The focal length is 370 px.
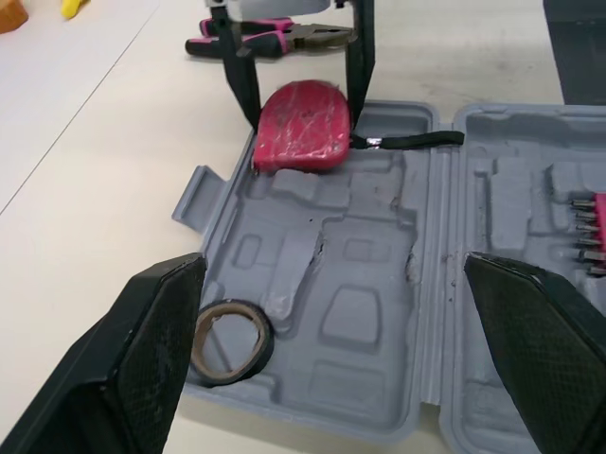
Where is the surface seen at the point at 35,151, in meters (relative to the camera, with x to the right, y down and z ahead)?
(-0.242, -0.068, 0.328)

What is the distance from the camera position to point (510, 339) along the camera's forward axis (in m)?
0.080

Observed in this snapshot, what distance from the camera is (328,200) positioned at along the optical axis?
222mm

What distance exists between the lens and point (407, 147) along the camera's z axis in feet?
0.735

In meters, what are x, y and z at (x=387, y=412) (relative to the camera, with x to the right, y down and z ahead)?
(0.035, 0.078, 0.156)

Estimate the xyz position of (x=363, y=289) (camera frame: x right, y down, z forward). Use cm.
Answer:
(2.9, 3.2, 19.1)

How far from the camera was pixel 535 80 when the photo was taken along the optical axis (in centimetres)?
26.5

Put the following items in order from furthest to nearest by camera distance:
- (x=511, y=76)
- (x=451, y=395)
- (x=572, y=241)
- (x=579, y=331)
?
1. (x=511, y=76)
2. (x=572, y=241)
3. (x=451, y=395)
4. (x=579, y=331)

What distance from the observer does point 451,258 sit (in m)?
0.179

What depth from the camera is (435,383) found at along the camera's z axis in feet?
0.501

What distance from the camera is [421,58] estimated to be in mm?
301

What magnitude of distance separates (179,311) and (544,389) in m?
0.074

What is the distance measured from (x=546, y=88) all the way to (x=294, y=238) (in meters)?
0.210

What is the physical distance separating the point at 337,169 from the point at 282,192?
39 millimetres

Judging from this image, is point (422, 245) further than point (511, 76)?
No

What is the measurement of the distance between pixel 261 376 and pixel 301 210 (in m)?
0.096

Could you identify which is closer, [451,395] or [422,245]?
[451,395]

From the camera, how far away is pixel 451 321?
0.536 ft

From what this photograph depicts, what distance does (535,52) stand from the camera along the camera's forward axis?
0.282 metres

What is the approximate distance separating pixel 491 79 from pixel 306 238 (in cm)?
19.2

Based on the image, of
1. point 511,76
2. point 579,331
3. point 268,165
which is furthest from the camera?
point 511,76

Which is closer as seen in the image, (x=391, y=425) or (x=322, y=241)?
(x=391, y=425)

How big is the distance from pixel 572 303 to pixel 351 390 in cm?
11.9
